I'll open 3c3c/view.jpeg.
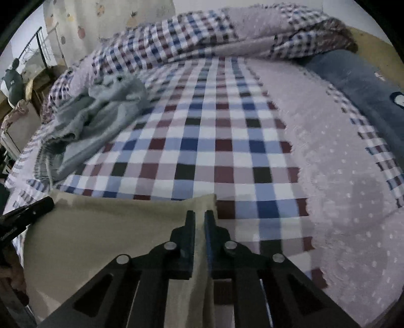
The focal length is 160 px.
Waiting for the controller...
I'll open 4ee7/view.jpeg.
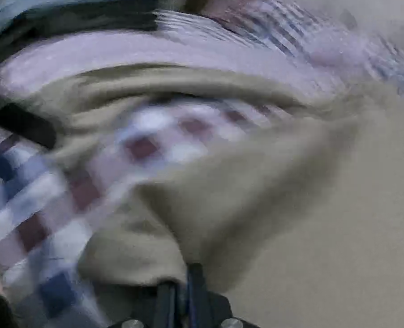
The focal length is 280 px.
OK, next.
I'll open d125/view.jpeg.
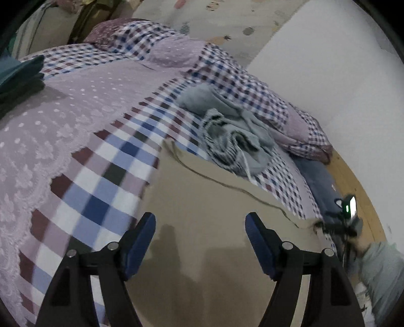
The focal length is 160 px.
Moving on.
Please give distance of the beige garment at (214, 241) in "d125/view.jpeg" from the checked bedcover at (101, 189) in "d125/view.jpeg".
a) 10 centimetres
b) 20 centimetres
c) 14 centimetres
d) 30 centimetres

c)

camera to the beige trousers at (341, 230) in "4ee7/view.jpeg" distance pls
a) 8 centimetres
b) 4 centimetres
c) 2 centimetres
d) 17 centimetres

d)

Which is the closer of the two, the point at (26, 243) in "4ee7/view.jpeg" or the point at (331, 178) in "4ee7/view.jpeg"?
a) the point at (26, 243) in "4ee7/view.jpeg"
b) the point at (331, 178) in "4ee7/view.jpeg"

a)

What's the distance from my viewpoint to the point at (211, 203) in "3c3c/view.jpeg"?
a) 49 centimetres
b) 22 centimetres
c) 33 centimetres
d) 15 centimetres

d)

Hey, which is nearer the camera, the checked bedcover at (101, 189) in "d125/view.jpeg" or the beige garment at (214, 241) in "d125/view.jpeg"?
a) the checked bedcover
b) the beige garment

a)

